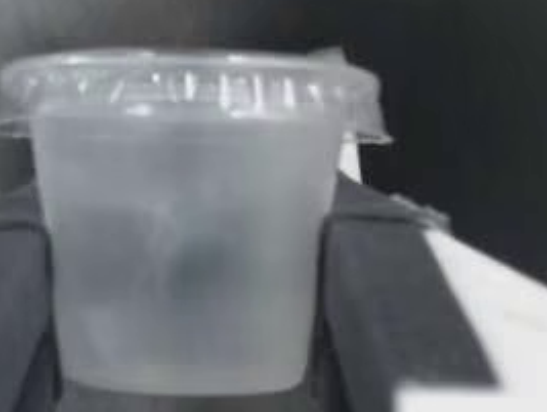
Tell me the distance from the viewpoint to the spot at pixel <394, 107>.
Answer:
20.1 cm
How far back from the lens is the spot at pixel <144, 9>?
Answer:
21.1 cm
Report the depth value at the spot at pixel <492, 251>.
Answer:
19.0 cm
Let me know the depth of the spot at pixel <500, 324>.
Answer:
8.2 cm
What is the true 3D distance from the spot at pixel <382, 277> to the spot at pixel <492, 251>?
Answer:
10.2 cm
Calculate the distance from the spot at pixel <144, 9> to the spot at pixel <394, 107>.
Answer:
4.4 cm
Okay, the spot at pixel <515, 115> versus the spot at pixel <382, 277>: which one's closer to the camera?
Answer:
the spot at pixel <382, 277>
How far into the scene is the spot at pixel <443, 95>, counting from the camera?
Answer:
20.1 cm
